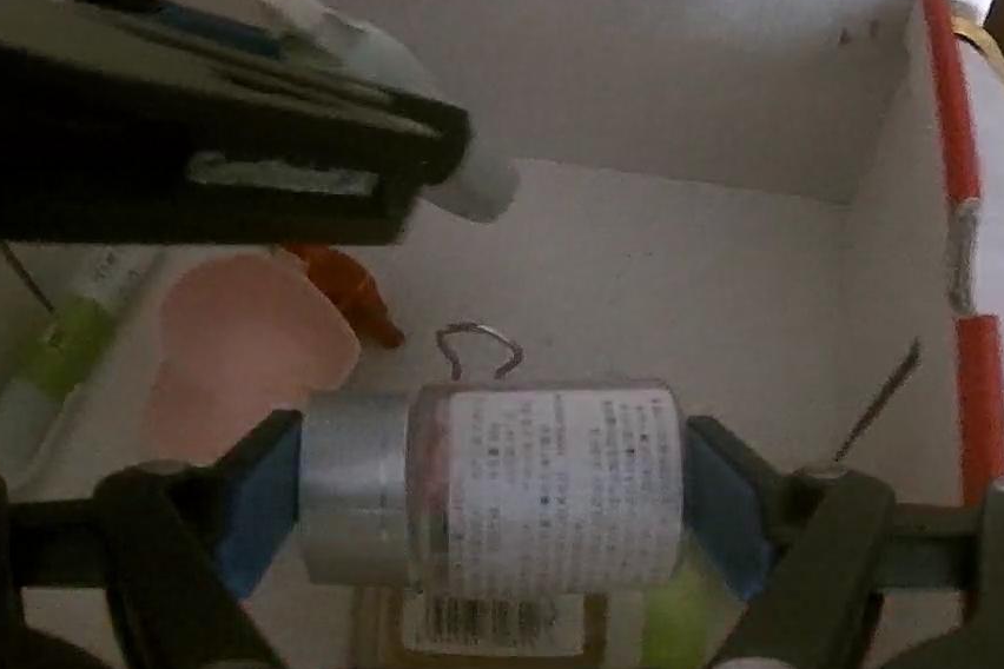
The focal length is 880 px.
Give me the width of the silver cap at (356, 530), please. approx. 0.016 metres
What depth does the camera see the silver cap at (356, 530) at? approx. 0.120 metres
